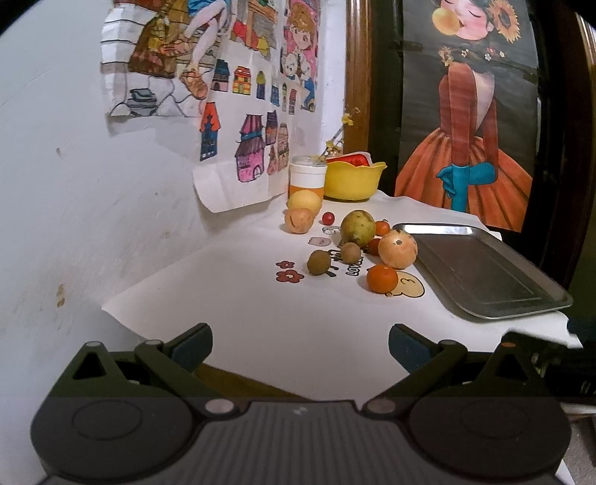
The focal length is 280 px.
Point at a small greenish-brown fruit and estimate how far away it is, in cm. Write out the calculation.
Location: (319, 261)
Edge pixels: (318, 250), (318, 275)
Size in the image = 275 - 250 = 25 px
Physical size: about 2.9 cm
Depth = focal length * physical size / size in the image = 280 * 2.9 / 25 = 32.5 cm
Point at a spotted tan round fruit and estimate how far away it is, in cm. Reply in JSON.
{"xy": [398, 248], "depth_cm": 32.5}
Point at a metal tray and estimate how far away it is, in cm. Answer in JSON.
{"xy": [491, 282], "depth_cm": 31.1}
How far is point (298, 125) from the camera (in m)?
0.613
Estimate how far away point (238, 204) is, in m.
0.412
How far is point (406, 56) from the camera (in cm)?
78.6
